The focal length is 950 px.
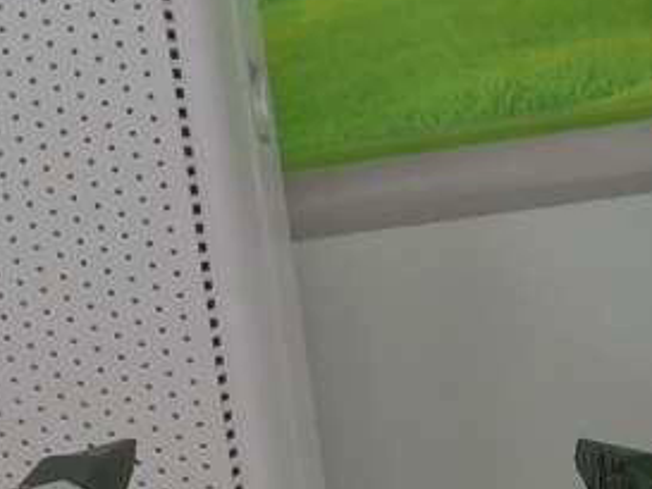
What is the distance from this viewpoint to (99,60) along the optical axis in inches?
26.28

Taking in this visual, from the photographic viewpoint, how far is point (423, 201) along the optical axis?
113.2 centimetres

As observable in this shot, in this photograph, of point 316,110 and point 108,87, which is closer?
point 108,87

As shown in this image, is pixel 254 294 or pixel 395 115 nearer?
pixel 254 294

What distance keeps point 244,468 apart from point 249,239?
0.561 feet

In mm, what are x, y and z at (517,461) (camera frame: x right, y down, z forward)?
(232, 266, 1154)

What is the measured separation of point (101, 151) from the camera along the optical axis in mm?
673

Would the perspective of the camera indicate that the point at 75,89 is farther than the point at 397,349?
No

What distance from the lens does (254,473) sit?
70.0 centimetres

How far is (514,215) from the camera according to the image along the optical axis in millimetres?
1123

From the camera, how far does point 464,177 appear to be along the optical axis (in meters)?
1.12

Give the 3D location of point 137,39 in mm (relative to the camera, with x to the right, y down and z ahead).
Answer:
(-134, -145, 664)

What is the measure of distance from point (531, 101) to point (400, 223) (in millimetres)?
210

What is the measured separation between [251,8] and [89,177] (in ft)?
0.97

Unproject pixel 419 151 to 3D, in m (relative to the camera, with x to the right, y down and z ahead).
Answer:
(0.110, -0.110, 1.126)

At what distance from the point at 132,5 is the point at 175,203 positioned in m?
0.14

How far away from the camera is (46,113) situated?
2.213ft

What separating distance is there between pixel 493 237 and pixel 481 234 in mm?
14

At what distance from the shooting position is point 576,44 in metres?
1.10

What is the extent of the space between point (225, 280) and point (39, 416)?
174 mm

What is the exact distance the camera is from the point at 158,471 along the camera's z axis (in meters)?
0.69
